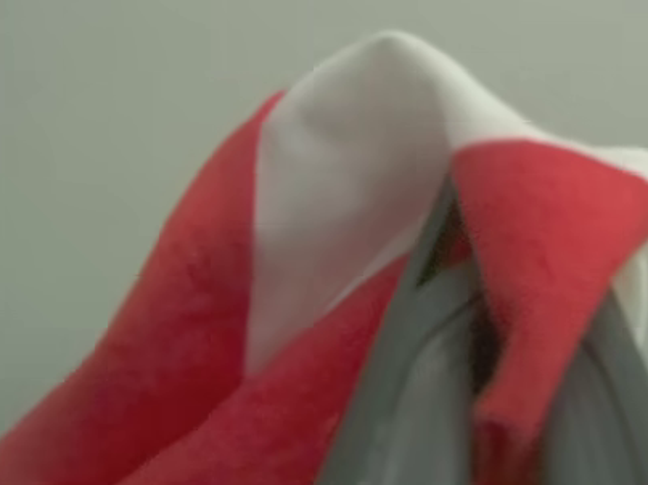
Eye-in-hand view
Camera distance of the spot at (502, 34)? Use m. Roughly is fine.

It's roughly 0.67 m from the lens.

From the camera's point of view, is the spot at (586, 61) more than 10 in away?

Yes.

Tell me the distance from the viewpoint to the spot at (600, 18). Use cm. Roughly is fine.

Depth: 72 cm.

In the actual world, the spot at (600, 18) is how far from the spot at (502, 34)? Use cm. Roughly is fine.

That's roughly 12 cm.

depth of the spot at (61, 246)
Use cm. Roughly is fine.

61 cm or so.

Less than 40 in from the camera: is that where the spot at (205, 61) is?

Yes.

